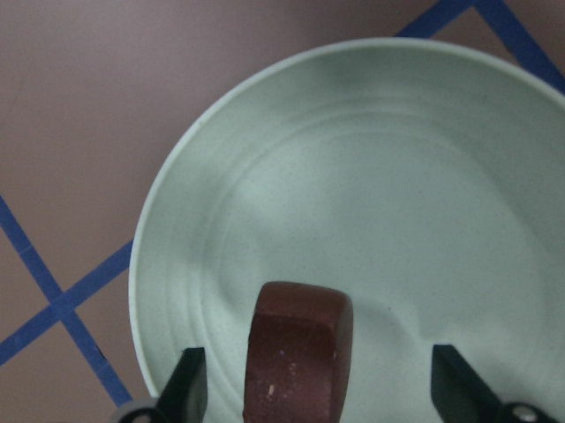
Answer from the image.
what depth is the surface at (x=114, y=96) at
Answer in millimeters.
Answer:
197 millimeters
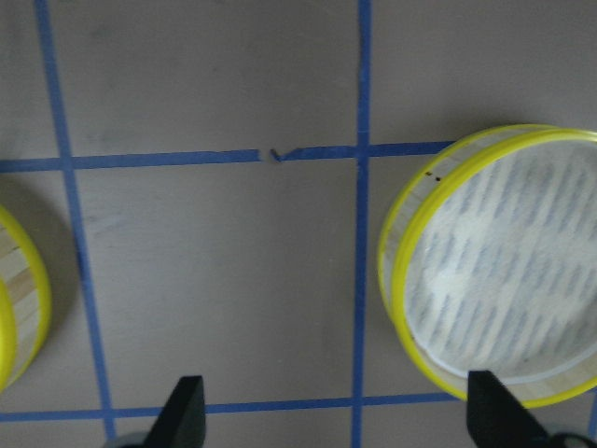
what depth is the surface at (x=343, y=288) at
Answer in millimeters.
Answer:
385 millimeters
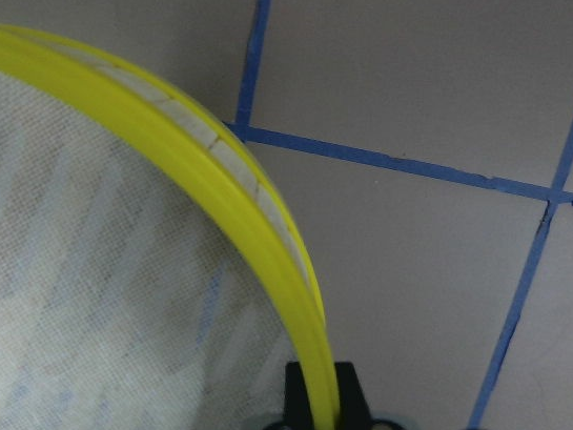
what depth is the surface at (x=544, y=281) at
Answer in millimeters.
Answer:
382 millimeters
